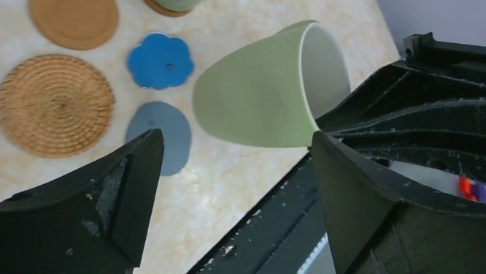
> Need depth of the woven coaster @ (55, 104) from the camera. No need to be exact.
32 cm
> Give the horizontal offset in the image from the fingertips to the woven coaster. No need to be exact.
18 cm left
